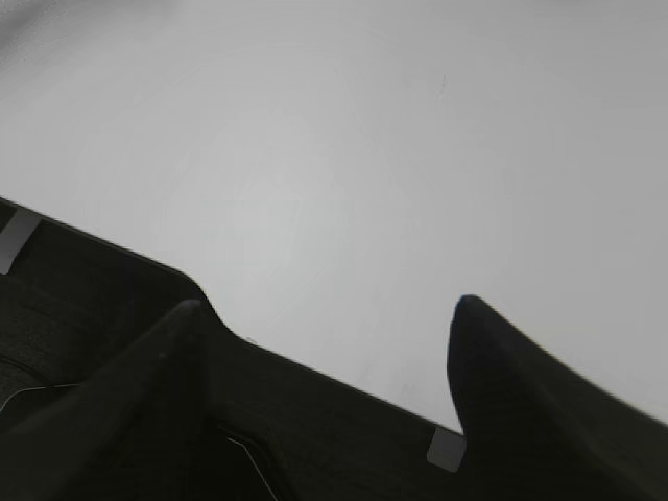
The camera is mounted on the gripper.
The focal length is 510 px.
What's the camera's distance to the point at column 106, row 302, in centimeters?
102.2

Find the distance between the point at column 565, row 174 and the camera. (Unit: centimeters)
35.0

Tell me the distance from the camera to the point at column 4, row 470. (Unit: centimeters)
6.1

